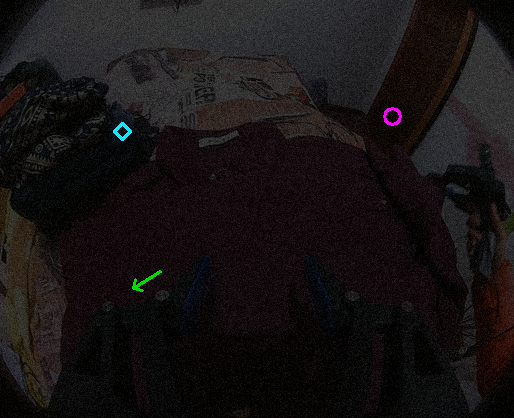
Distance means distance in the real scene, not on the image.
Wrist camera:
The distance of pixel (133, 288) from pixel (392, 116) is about 224 cm.
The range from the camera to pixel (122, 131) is 20 cm.
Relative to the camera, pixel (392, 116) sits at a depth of 149 cm.
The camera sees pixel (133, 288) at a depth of 14 cm.
